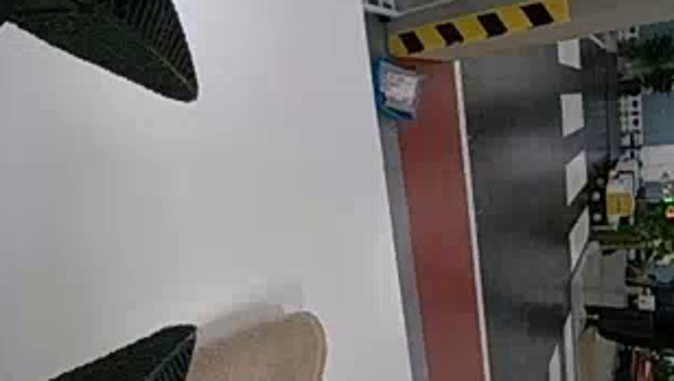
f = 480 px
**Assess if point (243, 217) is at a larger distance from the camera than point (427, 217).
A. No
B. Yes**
A

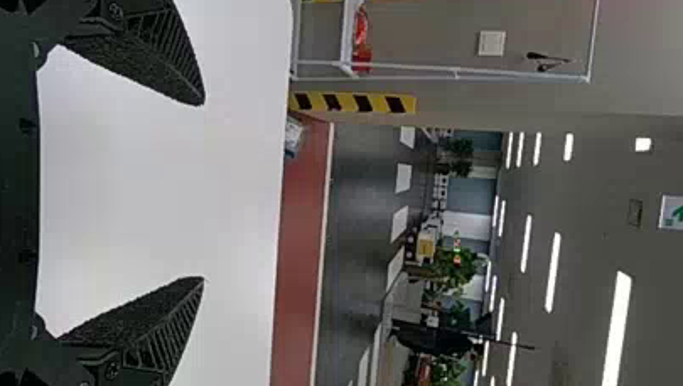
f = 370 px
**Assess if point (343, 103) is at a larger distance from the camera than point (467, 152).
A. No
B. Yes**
A

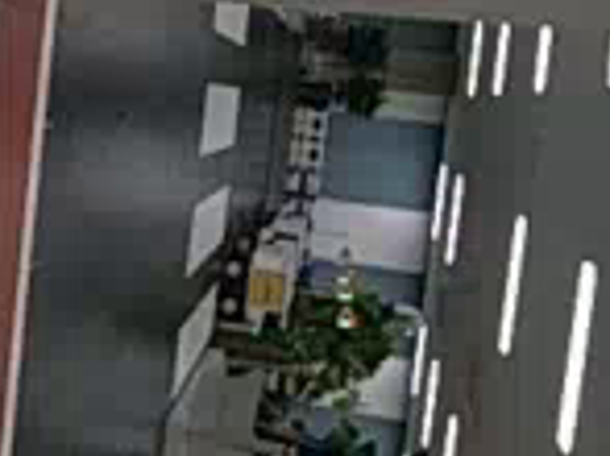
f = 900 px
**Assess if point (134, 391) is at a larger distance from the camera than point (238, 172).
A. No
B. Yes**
A

